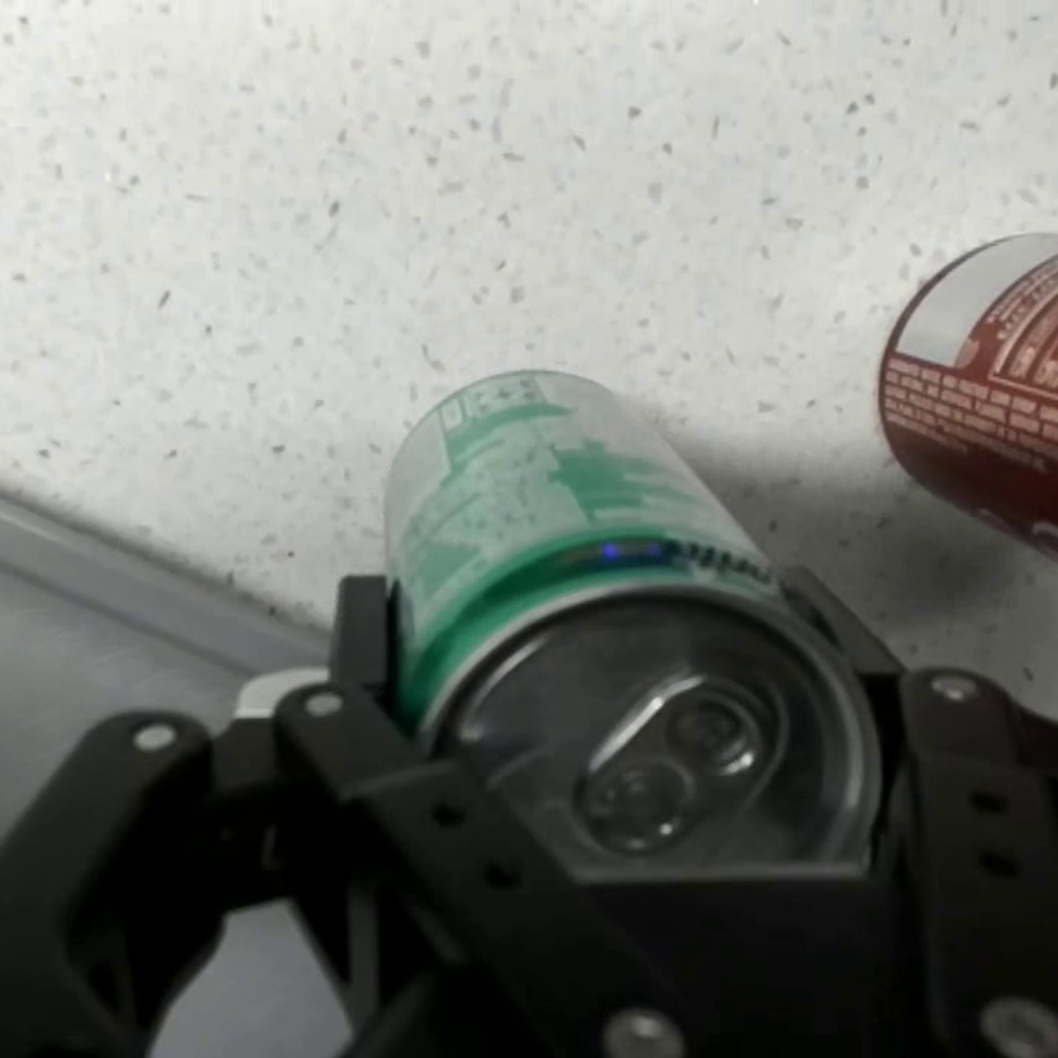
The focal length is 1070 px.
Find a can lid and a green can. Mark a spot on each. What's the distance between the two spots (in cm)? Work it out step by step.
Can lid: pixel (664, 732), depth ≈ 13.2 cm
Green can: pixel (619, 673), depth ≈ 13.0 cm
Offset across the image ≈ 1.0 cm
Depth offset = 13.2 − 13.0 = 0.2 cm
Total distance = √(offset across the image² + depth offset²) = √(1.0² + 0.2²) = 1.0 cm
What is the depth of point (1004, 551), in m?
0.236
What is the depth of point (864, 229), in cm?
21.8
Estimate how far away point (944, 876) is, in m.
0.084
